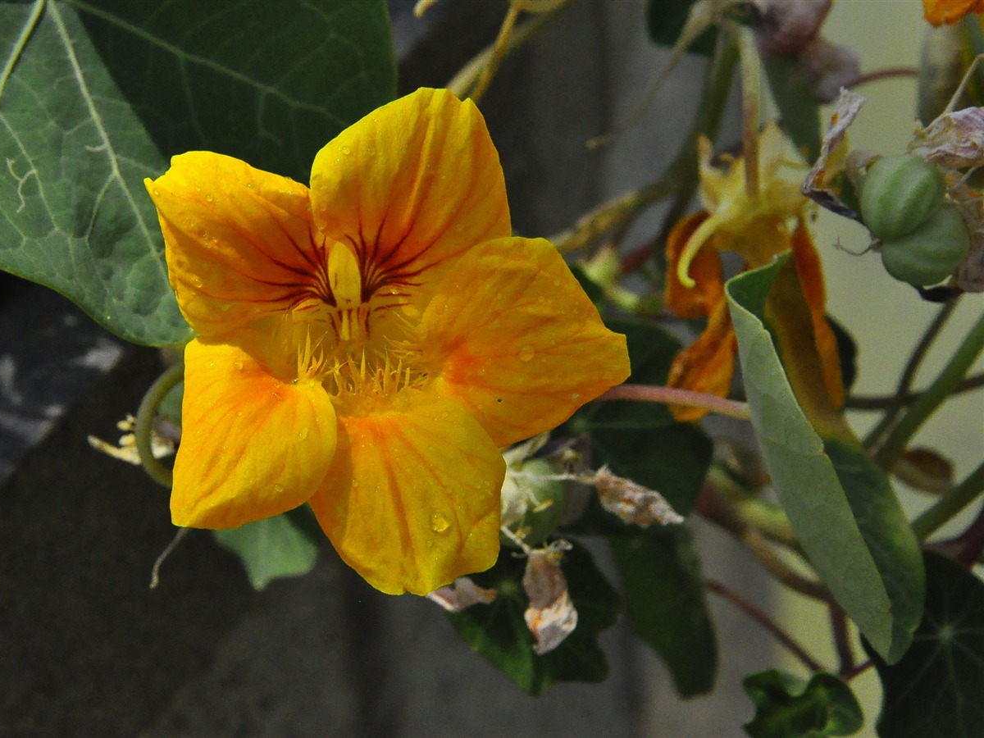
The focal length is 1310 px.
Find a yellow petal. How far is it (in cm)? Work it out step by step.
Location: (519, 338)
Edges: (455, 262), (576, 408)
Apparent size = √((576 − 455)² + (408 − 262)²) = 190 px
Physical size ≈ 2.1 cm
Depth = focal length × physical size / apparent size = 1310 × 2.1 / 190 = 14.5 cm
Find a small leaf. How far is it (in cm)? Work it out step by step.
Location: (826, 482)
Edges: (731, 280), (904, 652)
Apparent size = √((904 − 731)² + (652 − 280)²) = 410 px
Physical size ≈ 4.8 cm
Depth = focal length × physical size / apparent size = 1310 × 4.8 / 410 = 15.3 cm
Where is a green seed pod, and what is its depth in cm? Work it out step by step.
Location: (929, 249)
Edges: (890, 274), (967, 225)
Apparent size = √((967 − 890)² + (274 − 225)²) = 91 px
Physical size ≈ 1.1 cm
Depth = focal length × physical size / apparent size = 1310 × 1.1 / 91 = 15.8 cm
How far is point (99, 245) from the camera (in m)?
0.164
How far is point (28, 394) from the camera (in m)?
0.224
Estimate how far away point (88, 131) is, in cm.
16.7
